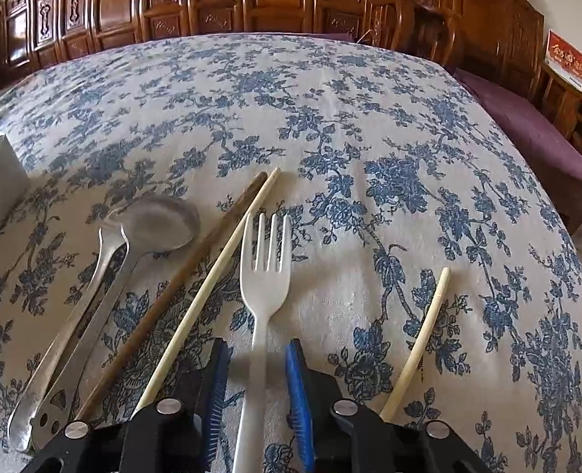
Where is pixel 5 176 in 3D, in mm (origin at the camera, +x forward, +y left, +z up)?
(163, 227, 60)

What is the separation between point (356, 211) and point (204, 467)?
0.523 ft

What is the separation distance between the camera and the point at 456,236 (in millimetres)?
182

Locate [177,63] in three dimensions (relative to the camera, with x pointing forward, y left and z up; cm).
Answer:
(38.5, 16.0, 26.8)

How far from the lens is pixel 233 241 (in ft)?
0.524

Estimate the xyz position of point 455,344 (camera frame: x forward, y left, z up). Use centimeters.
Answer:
(13.3, -8.6, -5.2)

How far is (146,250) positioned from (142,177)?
0.083m

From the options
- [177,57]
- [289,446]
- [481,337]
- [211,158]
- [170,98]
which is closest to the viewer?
[289,446]

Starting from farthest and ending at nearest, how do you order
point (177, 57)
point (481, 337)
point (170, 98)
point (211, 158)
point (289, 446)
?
point (177, 57) > point (170, 98) > point (211, 158) > point (481, 337) > point (289, 446)

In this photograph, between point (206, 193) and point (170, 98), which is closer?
point (206, 193)

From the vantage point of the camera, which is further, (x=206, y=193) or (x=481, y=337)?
(x=206, y=193)

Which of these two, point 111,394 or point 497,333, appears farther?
point 497,333

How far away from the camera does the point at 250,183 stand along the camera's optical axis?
19.8 centimetres

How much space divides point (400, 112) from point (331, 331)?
0.261m

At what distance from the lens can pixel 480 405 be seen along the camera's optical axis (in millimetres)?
112

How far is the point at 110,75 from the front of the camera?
0.374 meters

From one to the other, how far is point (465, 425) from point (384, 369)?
5.3cm

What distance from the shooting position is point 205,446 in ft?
0.193

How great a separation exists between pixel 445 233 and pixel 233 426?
6.59 inches

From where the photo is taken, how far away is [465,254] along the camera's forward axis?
6.81 inches

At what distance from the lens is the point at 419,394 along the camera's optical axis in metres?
0.116

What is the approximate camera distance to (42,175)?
0.674ft

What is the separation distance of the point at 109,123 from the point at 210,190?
0.174m
